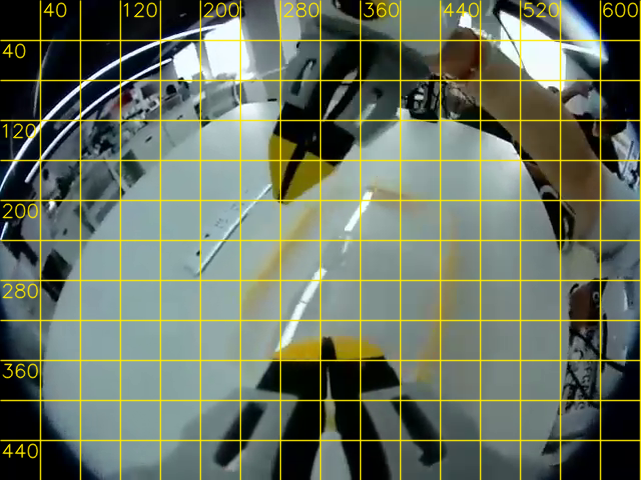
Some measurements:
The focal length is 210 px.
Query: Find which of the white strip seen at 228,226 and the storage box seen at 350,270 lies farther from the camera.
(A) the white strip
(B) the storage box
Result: (A)
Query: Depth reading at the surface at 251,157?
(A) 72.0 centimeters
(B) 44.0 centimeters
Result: (B)
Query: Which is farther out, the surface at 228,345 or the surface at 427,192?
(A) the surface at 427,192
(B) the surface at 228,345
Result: (A)
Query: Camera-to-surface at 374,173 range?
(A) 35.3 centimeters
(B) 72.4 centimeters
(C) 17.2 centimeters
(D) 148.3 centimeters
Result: (A)
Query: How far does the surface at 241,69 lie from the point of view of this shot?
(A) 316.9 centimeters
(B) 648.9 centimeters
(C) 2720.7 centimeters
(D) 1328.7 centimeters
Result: (A)
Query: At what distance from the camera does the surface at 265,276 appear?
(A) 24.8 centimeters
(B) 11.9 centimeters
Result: (A)
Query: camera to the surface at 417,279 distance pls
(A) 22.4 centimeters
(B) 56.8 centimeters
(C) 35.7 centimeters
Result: (A)
